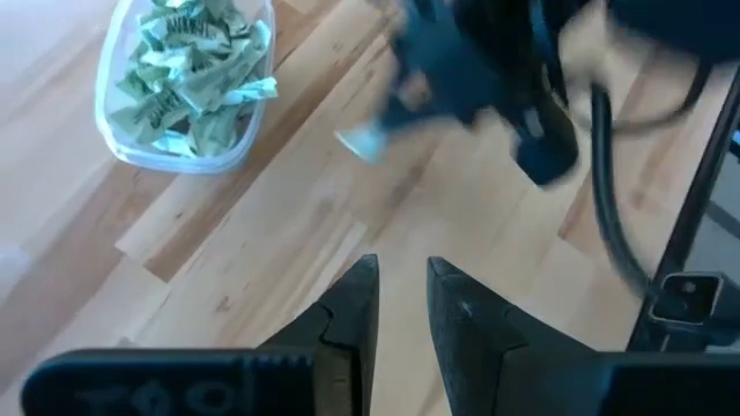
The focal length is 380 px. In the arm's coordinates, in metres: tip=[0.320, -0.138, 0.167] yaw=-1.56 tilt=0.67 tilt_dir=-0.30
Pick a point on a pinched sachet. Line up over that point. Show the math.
Pinched sachet: at (368, 142)
Where the gripper would land: (333, 303)
Gap right in the picture: about 0.023 m
Gap up in the picture: about 0.123 m
Picture right, in the arm's axes = (cos(yaw), sin(yaw)) = (cos(-1.56), sin(-1.56)) = (0.011, -1.000)
Picture up, in the arm's axes = (-sin(yaw), cos(yaw)) = (1.000, 0.011)
Move = gap right * picture right + gap up * picture up = 0.023 * (0.011, -1.000) + 0.123 * (1.000, 0.011) = (0.123, -0.022) m
Target = tip + move = (0.320, -0.138) + (0.123, -0.022) = (0.443, -0.160) m
Length of the move = sqrt(0.123^2 + (-0.022)^2) = 0.125 m
Already lined up (within 0.02 m)? 0.125 >= 0.02, so no
